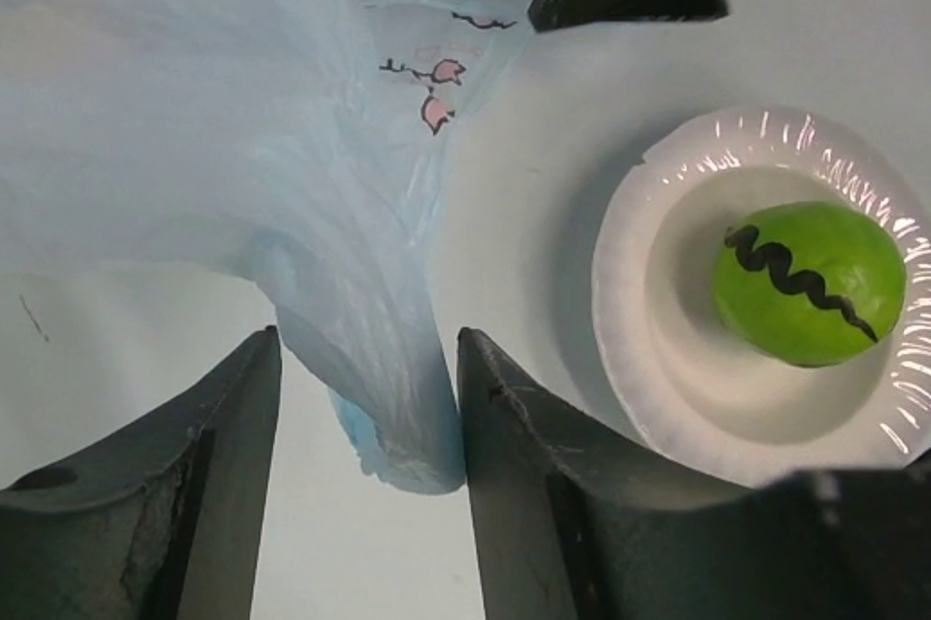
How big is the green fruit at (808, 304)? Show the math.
True size ≈ 7.6 cm
Edge pixels: (808, 202), (808, 365)
Size in pixels = 365 - 202 = 163 px
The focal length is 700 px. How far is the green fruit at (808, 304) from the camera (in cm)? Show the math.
Distance from the camera = focal length · true size / size in pixels = 700 · 7.6 / 163 = 32.6 cm
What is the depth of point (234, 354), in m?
0.126
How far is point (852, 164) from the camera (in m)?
0.376
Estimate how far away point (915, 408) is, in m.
0.361
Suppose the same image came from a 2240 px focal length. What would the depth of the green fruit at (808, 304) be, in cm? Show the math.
Distance from the camera = focal length · true size / size in pixels = 2240 · 7.6 / 163 = 104.4 cm
